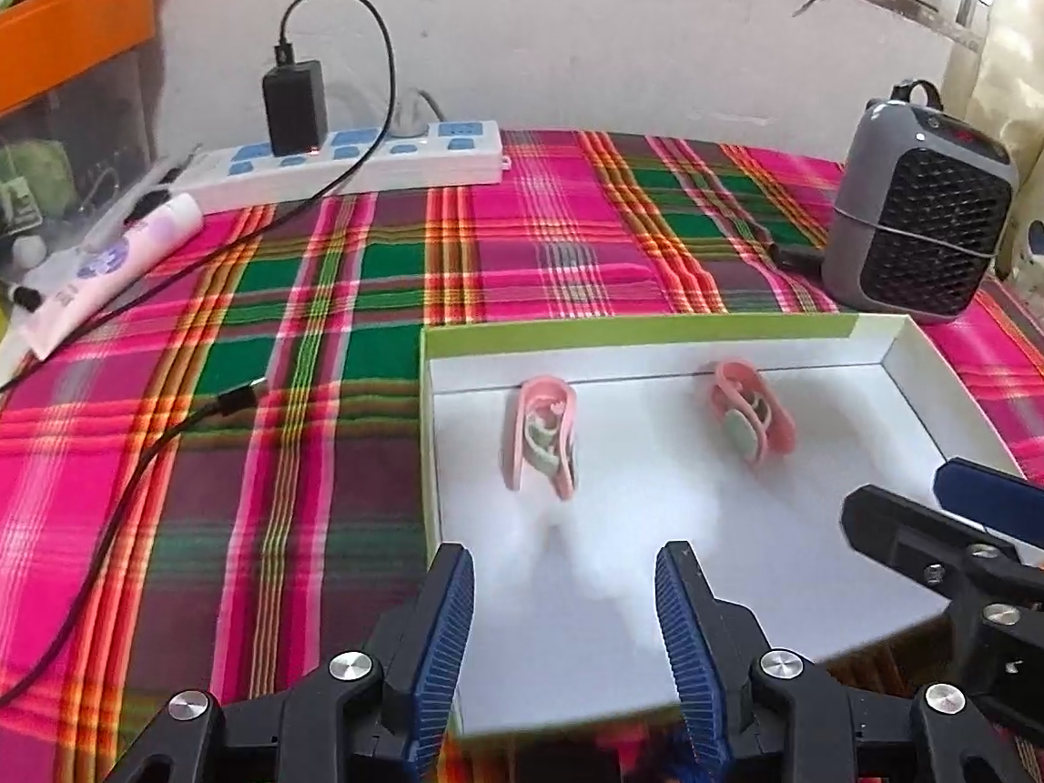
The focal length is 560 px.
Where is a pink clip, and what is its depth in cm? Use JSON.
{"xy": [757, 422], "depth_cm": 21.1}
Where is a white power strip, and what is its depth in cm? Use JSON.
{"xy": [454, 151], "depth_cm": 35.1}
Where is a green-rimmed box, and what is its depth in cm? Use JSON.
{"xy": [565, 648], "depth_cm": 16.3}
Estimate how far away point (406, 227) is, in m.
0.322
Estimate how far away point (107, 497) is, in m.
0.176
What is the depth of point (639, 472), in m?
0.211
